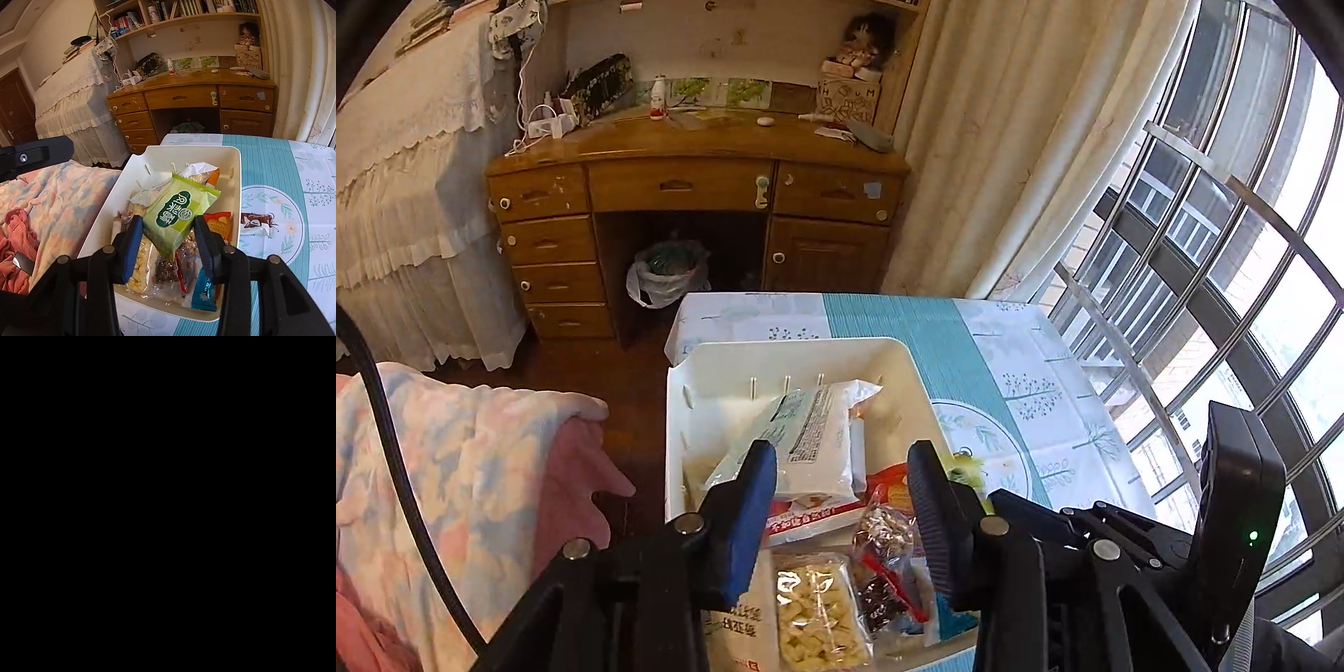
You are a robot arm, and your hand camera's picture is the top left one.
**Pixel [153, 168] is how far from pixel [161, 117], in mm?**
~906mm

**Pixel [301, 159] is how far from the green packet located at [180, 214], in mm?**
~445mm

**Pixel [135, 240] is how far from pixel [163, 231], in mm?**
~26mm

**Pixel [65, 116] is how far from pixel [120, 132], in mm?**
~610mm

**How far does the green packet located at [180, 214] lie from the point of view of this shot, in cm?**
~11.5cm

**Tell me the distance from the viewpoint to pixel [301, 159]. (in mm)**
~339mm

